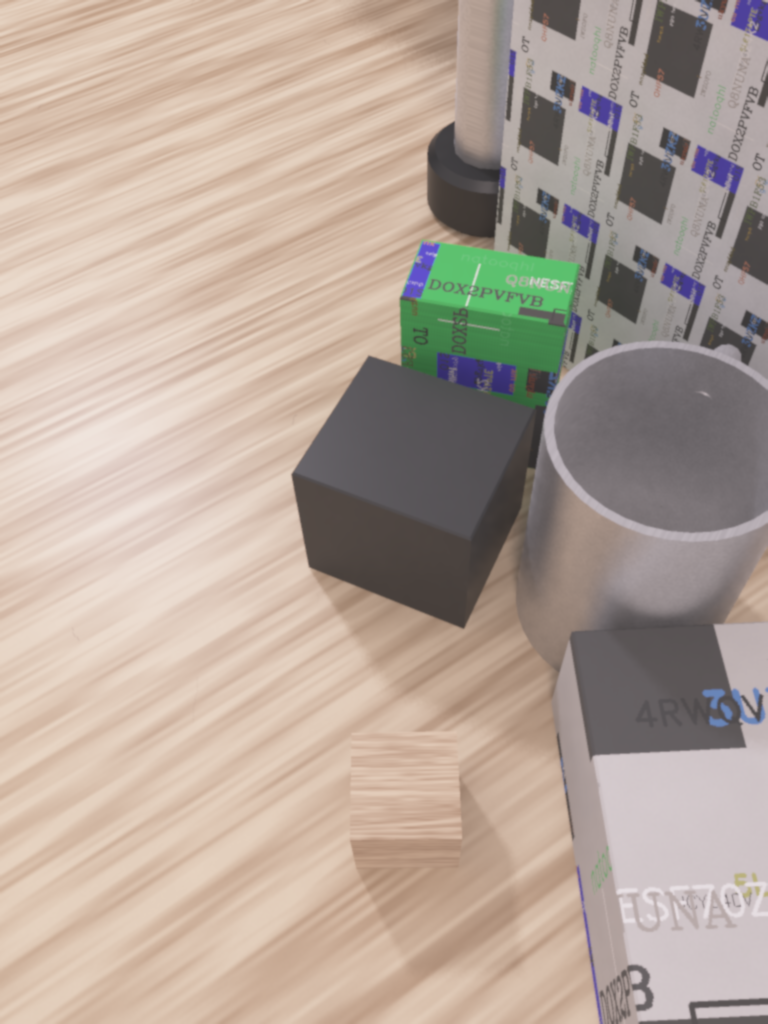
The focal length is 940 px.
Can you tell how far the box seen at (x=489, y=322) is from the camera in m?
0.350

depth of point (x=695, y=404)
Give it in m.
0.325

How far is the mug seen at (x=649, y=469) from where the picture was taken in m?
0.360

